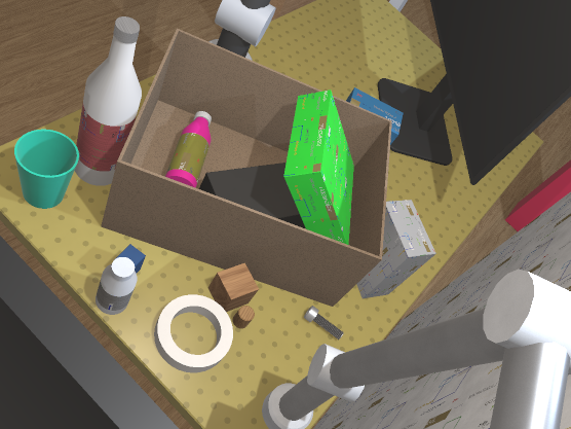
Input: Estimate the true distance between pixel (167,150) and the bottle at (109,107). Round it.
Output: About 24 centimeters.
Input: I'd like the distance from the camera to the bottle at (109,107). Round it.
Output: The depth is 82 centimeters.
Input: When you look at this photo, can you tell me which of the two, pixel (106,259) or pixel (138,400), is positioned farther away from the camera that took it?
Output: Pixel (106,259), it's more distant.
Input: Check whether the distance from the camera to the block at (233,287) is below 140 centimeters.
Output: Yes.
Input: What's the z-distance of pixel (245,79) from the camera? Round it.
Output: The camera is 104 centimeters from pixel (245,79).
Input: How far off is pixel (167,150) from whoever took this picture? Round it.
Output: Its depth is about 105 centimeters.
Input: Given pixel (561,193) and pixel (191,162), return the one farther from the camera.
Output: My answer is pixel (561,193).
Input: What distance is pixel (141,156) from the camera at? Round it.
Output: 102 centimeters.
